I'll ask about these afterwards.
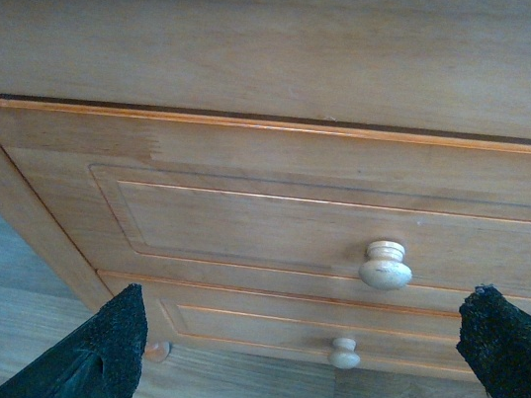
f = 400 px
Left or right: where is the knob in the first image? Right.
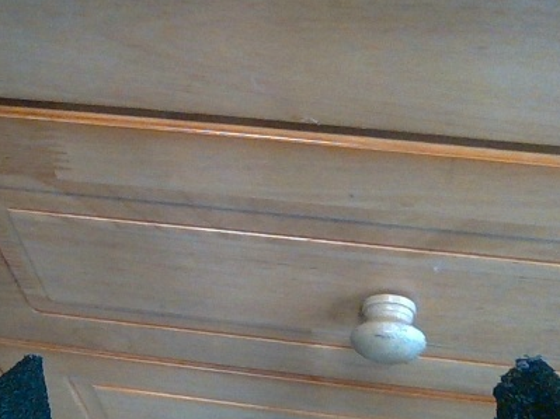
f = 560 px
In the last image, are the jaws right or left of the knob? Left.
